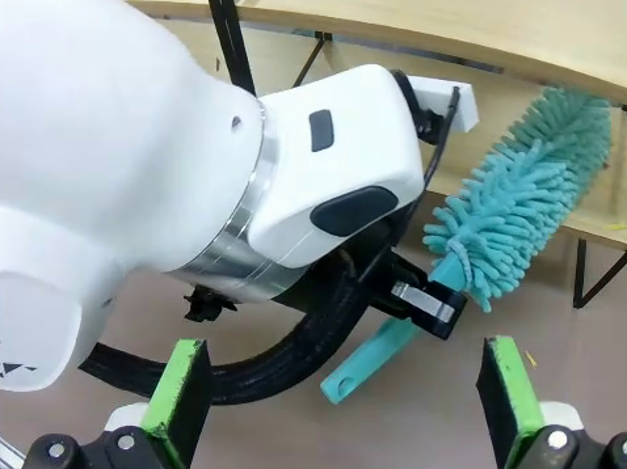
Question: When you look at this picture and think about how far things are from the camera, which would you say is nearer, the surface at (459, 206) or the surface at (1, 210)?
Answer: surface at (1, 210)

Question: Report the point-to-point distance between the surface at (500, 47) and the surface at (459, 206). (Unit: m) Roughly is fine. Digits only.
Answer: 0.13

Question: What's the 3D distance the surface at (381, 388) to the surface at (457, 459)? (Unit: m) Roughly is fine. Digits only.
Answer: 0.12

Question: Camera-to-surface at (500, 47) range? (Unit: m) Roughly is fine. Digits only.
Answer: 0.29

Question: What is the distance between the camera and the surface at (589, 0)? (Unit: m) Roughly is fine. Digits only.
Answer: 0.32

Question: Next, the distance between the surface at (1, 210) and the surface at (589, 0). (Unit: m) Roughly is fine. Digits only.
Answer: 0.42

Question: checking depth order, the surface at (381, 388) or the surface at (500, 25) nearer the camera?
Answer: surface at (500, 25)

Question: Range to the surface at (457, 459)? (Unit: m) Roughly is fine. Digits only.
Answer: 0.47

